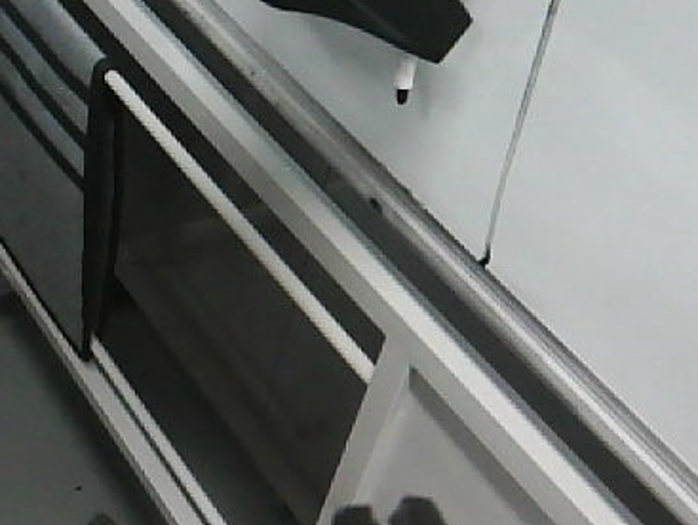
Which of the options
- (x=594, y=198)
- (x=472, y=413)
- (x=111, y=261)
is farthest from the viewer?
(x=111, y=261)

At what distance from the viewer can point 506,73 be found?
344 mm

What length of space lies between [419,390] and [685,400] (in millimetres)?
153

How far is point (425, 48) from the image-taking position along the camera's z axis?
337 mm

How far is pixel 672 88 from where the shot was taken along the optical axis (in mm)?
290

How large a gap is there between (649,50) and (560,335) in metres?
0.114

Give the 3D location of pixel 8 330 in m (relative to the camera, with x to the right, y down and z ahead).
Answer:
(-0.487, 0.098, 1.366)

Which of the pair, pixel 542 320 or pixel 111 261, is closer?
pixel 542 320

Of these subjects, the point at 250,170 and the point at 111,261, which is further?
the point at 111,261

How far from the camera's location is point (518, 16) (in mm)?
332

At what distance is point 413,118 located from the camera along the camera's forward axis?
391 mm

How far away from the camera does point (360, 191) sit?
16.98 inches

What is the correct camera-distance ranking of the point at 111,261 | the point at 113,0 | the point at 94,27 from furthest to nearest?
the point at 111,261, the point at 94,27, the point at 113,0

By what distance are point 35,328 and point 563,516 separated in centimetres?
114.1

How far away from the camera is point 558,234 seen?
1.126ft

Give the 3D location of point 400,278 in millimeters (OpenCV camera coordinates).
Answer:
(24, 8, 437)

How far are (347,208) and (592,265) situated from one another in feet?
0.503

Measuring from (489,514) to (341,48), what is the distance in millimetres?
224

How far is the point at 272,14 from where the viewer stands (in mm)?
453

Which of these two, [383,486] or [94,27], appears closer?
[383,486]

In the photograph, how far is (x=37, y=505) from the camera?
1.183 metres

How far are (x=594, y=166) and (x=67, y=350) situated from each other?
63.8 centimetres

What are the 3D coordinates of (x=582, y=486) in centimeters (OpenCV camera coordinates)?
(9.6, 9.1, 37.3)
